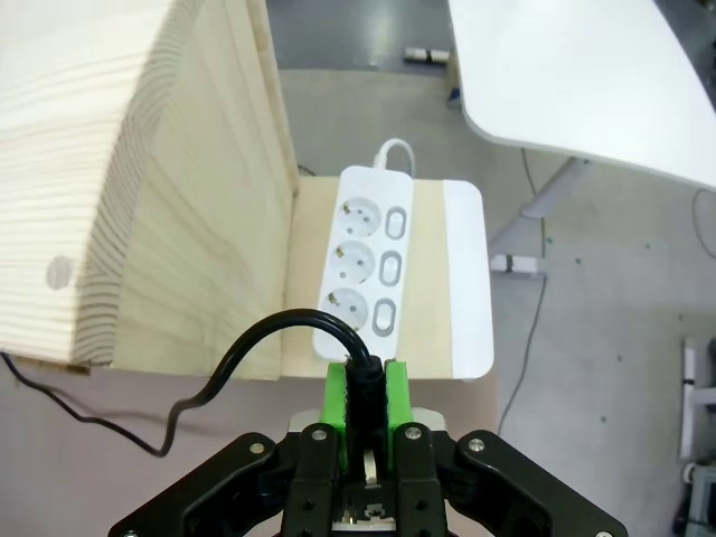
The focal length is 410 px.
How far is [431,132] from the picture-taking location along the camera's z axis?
1.59 meters

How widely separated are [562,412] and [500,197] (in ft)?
2.78

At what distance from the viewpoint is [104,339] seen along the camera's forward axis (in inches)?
3.42

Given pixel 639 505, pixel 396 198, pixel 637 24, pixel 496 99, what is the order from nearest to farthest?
1. pixel 396 198
2. pixel 496 99
3. pixel 637 24
4. pixel 639 505

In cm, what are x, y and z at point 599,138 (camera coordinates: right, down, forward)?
(36.8, -21.4, 51.9)

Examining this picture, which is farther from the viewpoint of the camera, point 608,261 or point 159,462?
point 608,261

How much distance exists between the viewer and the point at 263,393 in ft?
1.30

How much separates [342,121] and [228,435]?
1.46 m

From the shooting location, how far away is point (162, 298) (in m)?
0.12

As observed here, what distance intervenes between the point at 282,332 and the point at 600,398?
1.38 meters

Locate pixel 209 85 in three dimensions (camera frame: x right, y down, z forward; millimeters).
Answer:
(-60, -77, 143)

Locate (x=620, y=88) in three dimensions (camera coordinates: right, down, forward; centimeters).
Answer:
(46.2, -33.4, 55.4)

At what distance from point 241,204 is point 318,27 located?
1.98 meters

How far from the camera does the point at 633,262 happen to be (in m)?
1.41

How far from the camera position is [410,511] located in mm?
76

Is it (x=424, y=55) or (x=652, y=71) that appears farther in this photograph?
(x=424, y=55)

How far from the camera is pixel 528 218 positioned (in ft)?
3.15

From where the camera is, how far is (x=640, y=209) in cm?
147.9

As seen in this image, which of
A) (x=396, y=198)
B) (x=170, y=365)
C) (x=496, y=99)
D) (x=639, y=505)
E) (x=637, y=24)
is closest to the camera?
(x=170, y=365)

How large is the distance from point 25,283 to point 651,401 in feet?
5.89

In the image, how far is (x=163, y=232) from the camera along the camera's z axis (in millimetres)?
121

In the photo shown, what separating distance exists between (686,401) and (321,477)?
1856 millimetres

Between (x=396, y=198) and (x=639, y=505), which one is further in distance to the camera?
(x=639, y=505)
